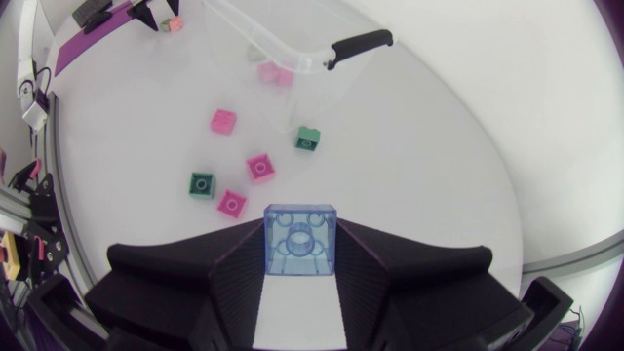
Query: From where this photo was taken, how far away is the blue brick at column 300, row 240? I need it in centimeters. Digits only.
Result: 9.5
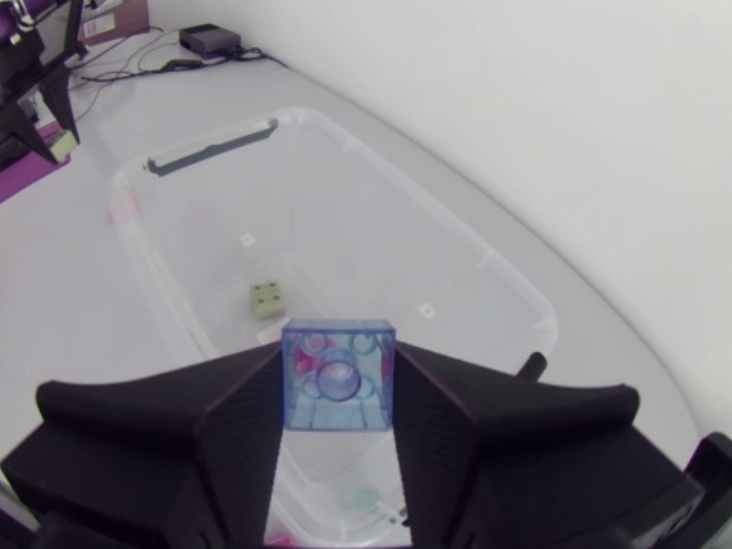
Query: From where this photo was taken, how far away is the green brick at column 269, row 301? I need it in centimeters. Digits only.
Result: 33.7
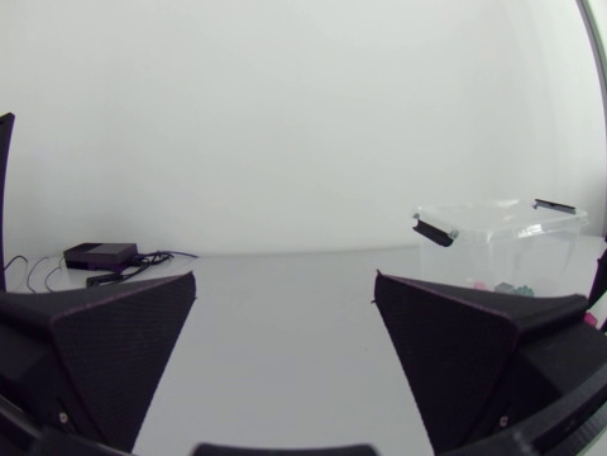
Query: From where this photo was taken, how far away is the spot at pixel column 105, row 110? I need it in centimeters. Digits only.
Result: 71.9
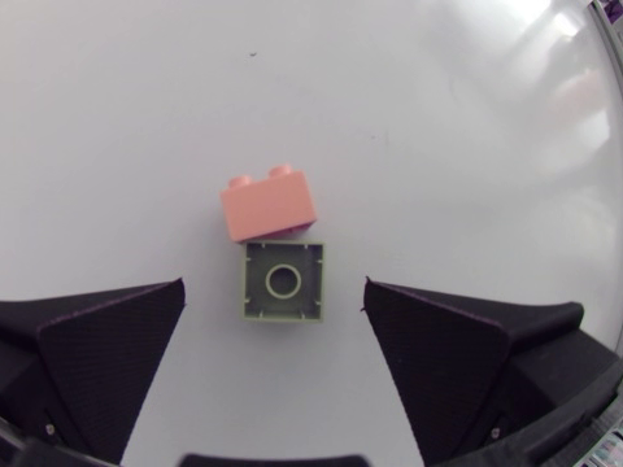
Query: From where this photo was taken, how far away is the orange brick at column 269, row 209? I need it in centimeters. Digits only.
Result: 10.2
